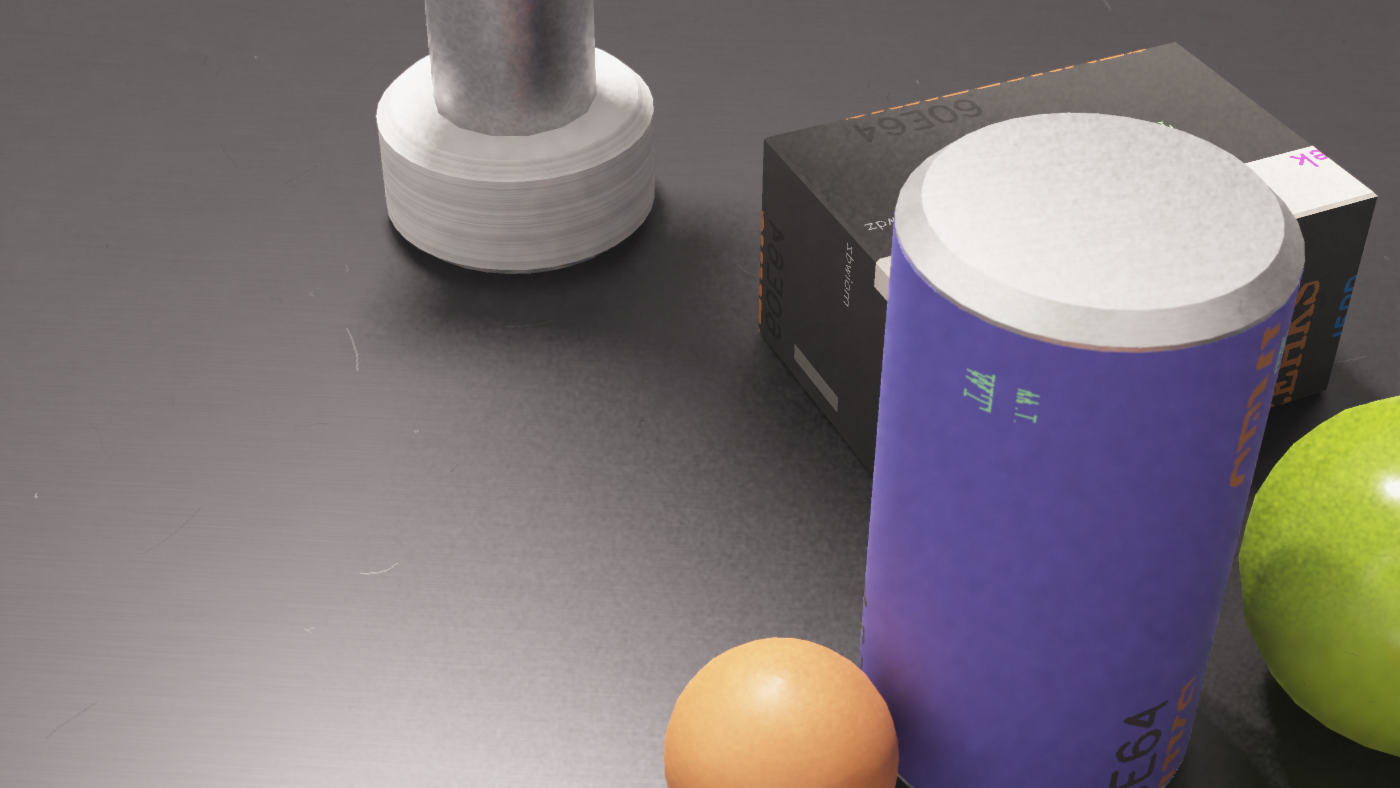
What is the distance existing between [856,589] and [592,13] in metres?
0.172

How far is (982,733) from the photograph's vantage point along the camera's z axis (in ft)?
1.147

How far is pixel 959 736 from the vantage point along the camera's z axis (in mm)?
353

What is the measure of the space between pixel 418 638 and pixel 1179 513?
0.549 ft

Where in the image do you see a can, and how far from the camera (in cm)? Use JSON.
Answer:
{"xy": [1067, 445], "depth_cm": 30.4}

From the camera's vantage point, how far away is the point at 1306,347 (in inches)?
18.05

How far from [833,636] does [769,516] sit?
0.129 feet

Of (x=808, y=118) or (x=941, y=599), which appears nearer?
(x=941, y=599)

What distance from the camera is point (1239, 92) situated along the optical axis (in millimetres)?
471

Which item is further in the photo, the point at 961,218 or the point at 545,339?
the point at 545,339

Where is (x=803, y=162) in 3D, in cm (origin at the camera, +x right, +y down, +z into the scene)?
(2.4, -5.3, 44.5)

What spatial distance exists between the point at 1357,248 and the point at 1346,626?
4.94 inches

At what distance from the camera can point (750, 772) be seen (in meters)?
0.334

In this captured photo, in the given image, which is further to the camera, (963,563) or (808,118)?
(808,118)

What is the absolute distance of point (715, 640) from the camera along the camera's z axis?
0.406 m

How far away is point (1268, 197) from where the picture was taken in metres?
0.316

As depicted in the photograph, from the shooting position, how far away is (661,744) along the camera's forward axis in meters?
0.384

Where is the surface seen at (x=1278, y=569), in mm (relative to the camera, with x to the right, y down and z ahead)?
(108, 33, 362)
